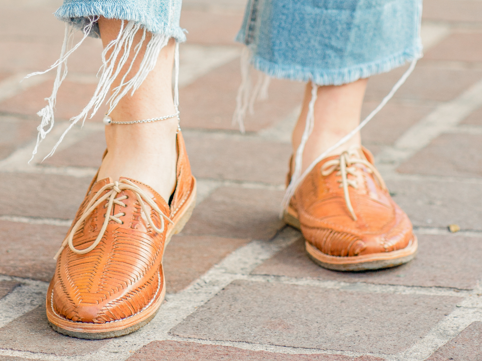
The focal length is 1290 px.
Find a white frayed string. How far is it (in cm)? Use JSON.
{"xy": [342, 141], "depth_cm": 122.0}
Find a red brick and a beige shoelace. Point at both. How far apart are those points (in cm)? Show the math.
Red brick: pixel (315, 317), depth ≈ 107.0 cm
Beige shoelace: pixel (115, 200), depth ≈ 110.2 cm
Difference in the image plane ≈ 19.4 cm
Depth difference = 110.2 − 107.0 = 3.2 cm
Total distance = √(difference in the image plane² + depth difference²) = √(19.4² + 3.2²) = 19.7 cm
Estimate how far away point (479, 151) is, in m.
1.413
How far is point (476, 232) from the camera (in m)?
1.219
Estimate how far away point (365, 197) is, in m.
1.190
